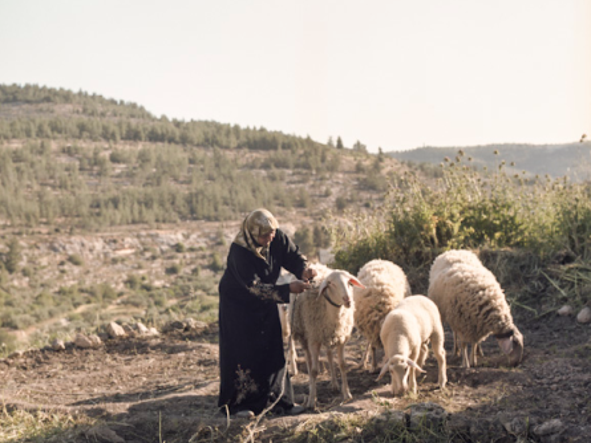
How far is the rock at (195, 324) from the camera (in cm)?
969.5
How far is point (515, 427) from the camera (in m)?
4.359
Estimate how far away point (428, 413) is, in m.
4.555
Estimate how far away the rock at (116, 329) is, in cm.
935.2
